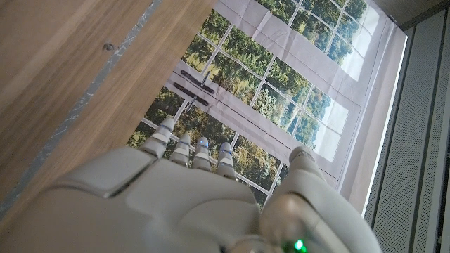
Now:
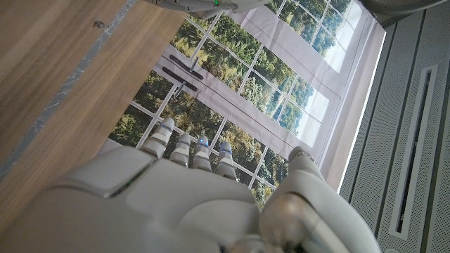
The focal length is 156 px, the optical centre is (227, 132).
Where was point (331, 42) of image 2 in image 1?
[347, 50]
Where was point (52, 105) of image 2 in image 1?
[59, 132]
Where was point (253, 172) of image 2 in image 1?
[268, 190]
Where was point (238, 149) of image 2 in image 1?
[252, 165]
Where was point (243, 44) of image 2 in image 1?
[255, 56]
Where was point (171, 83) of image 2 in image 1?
[183, 99]
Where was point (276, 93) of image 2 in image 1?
[291, 104]
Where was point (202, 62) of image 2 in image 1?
[213, 76]
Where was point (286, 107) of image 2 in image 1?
[302, 119]
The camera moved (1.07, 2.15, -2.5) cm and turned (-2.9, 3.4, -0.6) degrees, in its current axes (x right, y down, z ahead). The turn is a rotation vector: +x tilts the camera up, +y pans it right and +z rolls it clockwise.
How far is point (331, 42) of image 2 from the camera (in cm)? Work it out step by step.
In image 1: (347, 50)
Lens distortion: small, but non-square pixels can throw off triangulation
Depth ≈ 75.1 cm
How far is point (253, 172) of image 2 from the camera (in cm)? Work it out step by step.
In image 1: (268, 190)
Lens distortion: small
With the camera's turn undone = (268, 190) rotated by (2.9, -3.4, 0.6) degrees = (257, 181)
Shift in y = 181 - 172 = 9 px, too small to triangulate
Depth ≈ 59.0 cm
